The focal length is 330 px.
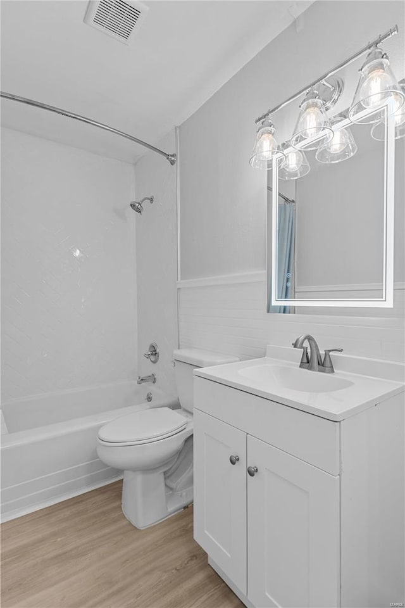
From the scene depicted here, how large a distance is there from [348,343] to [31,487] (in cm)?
179

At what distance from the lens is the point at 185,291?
2287 mm

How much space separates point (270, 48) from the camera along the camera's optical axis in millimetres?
1607

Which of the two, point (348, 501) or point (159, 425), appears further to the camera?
point (159, 425)

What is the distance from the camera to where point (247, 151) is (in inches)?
68.8

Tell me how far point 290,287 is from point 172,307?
1.12m

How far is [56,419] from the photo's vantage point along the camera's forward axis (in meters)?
2.51

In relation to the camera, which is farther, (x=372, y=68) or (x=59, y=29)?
(x=59, y=29)

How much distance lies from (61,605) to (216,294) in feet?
5.02

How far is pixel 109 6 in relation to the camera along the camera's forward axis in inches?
55.4

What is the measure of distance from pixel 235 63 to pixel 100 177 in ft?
4.96

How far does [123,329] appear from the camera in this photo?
9.73 feet

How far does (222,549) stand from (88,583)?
574 millimetres

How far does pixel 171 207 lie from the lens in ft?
7.97

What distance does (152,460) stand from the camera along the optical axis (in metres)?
1.59

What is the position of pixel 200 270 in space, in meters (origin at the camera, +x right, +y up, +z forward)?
(-0.01, 0.22, 2.14)

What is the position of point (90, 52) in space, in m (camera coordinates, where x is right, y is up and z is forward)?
(-0.57, 1.29, 1.68)

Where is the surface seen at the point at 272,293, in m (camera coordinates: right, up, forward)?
(0.34, 0.05, 1.60)

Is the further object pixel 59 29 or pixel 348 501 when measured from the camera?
pixel 59 29

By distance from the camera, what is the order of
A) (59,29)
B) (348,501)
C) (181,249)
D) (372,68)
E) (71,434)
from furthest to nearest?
(181,249) > (71,434) > (59,29) > (372,68) > (348,501)

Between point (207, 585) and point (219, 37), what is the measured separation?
242cm

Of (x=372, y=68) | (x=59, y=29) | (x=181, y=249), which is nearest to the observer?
(x=372, y=68)

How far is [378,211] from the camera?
1190 mm
